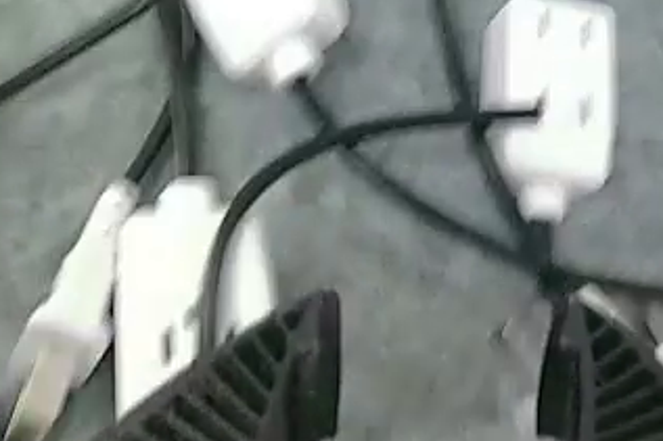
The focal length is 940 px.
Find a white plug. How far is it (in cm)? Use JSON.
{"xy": [551, 44], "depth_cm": 24.0}
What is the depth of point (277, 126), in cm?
22.7
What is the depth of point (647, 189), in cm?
25.4
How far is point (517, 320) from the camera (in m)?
0.22
